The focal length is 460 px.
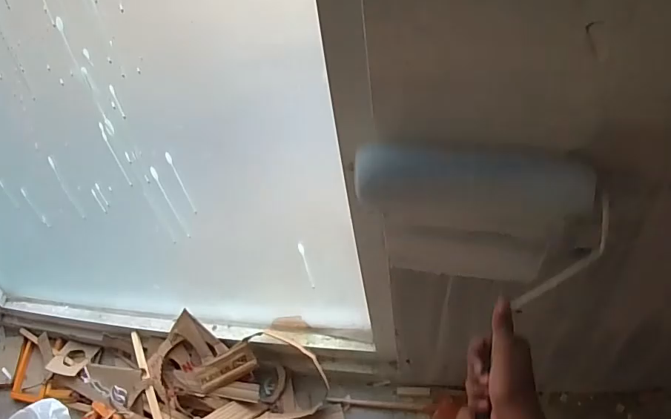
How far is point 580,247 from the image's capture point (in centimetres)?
50.8

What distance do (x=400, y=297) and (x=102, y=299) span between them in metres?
0.78

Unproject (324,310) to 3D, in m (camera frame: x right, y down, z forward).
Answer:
(-0.024, 0.196, 0.877)

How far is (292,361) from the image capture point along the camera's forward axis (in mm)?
914

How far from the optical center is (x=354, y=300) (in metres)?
0.79

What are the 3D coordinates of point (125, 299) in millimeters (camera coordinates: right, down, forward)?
(-520, 199, 1015)

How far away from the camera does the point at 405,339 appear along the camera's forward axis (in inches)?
30.04

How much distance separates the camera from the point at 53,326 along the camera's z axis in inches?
44.15

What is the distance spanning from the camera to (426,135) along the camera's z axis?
0.43 meters

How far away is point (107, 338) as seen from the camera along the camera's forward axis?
1.04 m

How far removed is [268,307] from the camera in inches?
36.15

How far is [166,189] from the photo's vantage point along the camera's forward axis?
26.93 inches

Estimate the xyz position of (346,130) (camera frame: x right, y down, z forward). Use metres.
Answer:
(0.010, -0.084, 0.478)
